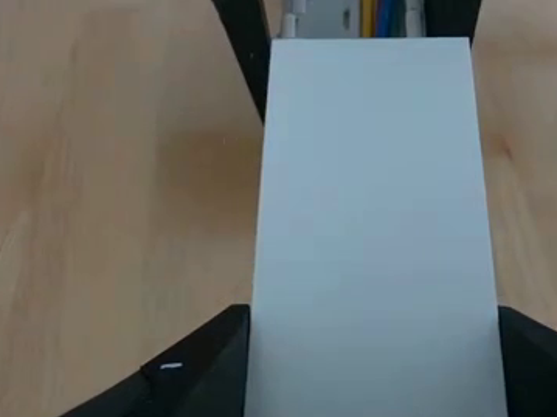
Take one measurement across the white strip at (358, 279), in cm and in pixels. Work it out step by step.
Actual size ≈ 4.9 cm
Edges: (255, 279), (492, 279)
Apparent size = 492 - 255 = 237 px
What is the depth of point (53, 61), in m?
0.22
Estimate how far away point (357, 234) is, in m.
0.11
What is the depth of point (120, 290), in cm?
16.8
